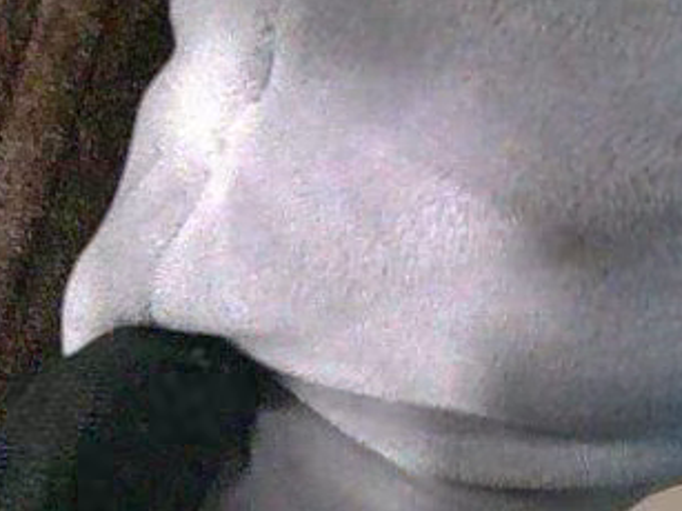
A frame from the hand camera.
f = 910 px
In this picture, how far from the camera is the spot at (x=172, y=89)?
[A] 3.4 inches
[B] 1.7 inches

[A]

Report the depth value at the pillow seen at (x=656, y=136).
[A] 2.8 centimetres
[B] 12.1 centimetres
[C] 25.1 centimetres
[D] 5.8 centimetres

[D]

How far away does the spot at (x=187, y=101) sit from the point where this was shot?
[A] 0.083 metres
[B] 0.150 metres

[A]

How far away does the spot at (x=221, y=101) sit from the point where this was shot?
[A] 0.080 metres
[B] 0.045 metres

[A]

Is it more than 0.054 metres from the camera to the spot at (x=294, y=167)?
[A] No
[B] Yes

[B]

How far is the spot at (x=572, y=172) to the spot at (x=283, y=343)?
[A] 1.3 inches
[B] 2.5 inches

[A]

